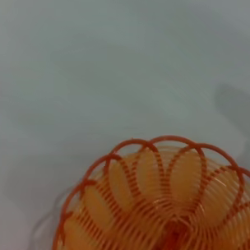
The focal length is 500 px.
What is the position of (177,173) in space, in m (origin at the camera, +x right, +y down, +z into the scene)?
(0.039, 0.036, 0.379)

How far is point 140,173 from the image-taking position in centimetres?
36.9

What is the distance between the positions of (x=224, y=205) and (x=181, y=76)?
16.6 centimetres

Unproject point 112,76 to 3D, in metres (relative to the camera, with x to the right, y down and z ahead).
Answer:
(-0.012, -0.047, 0.476)

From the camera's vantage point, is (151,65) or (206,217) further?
(151,65)

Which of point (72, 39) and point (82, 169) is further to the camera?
point (72, 39)

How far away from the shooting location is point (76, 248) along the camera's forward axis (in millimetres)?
328

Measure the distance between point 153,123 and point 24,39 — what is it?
14.9cm

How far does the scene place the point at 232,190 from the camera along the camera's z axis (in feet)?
1.287

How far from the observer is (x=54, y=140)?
0.401 m

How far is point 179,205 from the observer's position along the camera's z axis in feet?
1.232

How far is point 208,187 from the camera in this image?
0.386 m

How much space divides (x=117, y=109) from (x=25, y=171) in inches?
4.35

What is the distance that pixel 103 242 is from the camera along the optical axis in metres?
0.338

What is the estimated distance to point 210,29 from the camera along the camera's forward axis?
1.909ft

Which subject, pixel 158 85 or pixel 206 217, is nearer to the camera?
pixel 206 217

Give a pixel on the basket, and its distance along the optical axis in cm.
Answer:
(168, 224), 36.4 cm

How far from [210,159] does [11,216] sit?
15.2cm
